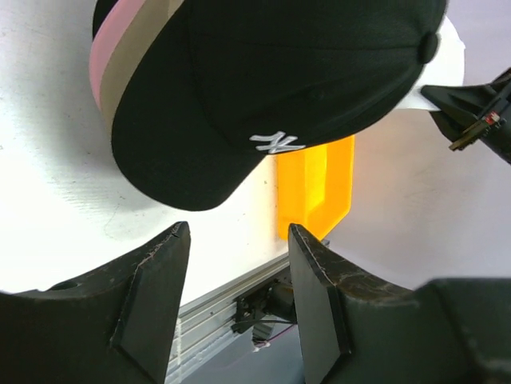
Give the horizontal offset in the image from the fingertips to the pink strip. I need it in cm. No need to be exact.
9 to the left
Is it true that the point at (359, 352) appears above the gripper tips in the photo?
no
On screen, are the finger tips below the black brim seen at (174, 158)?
yes
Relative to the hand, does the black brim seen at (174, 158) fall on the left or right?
left
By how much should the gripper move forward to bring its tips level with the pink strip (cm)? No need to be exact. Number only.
15
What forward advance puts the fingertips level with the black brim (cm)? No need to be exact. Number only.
9
